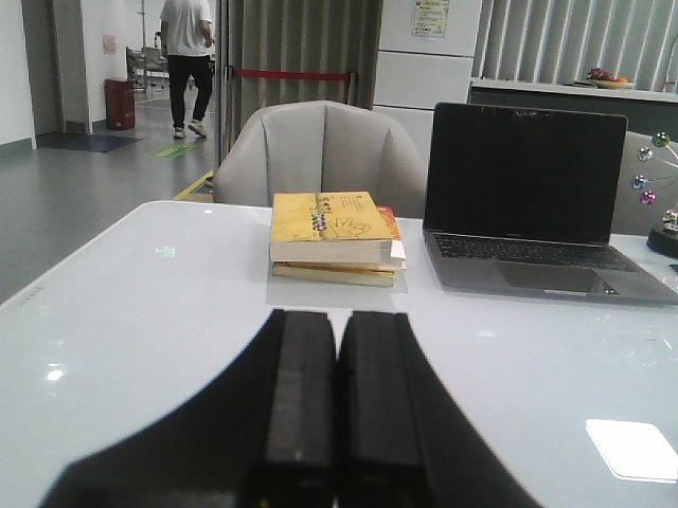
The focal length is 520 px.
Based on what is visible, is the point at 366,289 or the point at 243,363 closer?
the point at 243,363

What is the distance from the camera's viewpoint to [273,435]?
75 millimetres

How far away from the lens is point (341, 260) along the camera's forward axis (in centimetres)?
61.3

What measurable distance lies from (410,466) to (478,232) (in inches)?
31.48

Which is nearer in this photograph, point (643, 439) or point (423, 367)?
point (423, 367)

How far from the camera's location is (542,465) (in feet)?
1.235

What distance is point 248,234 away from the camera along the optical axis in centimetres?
79.6

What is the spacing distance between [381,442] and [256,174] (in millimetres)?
1090

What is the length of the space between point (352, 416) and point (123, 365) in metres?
0.433

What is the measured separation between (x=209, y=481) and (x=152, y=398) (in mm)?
394

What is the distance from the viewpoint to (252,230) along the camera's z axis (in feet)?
2.685

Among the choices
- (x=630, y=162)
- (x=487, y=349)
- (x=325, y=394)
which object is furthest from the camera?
(x=630, y=162)

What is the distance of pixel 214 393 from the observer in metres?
0.085

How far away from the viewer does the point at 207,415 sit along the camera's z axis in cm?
7.7

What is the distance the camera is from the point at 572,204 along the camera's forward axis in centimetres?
83.2

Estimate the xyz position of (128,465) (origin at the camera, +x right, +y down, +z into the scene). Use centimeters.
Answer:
(-2.6, 2.9, 6.5)

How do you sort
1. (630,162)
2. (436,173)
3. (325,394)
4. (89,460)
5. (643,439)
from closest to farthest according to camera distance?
(89,460) < (325,394) < (643,439) < (436,173) < (630,162)

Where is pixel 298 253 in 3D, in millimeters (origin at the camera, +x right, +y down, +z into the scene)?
(-49, 27, 606)

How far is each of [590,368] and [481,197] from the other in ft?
1.243

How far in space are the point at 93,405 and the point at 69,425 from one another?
0.025 meters

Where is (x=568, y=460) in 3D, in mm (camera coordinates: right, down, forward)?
(166, 168, 382)

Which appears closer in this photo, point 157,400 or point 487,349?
point 157,400

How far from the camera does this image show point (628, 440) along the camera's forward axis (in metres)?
0.408
